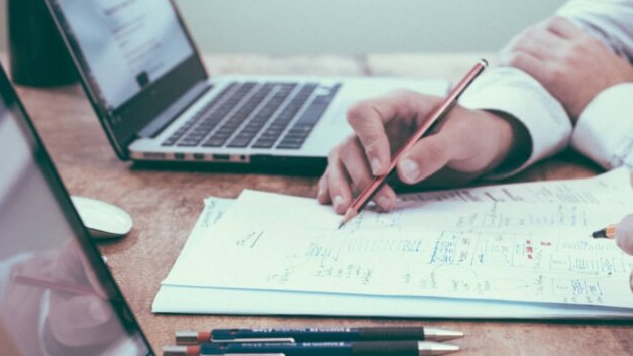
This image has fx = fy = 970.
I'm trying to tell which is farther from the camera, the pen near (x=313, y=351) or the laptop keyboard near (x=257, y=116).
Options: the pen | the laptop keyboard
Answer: the laptop keyboard
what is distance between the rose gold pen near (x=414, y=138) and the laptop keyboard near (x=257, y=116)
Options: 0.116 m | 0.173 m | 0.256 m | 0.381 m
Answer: 0.173 m
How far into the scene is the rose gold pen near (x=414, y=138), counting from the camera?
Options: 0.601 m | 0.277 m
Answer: 0.601 m
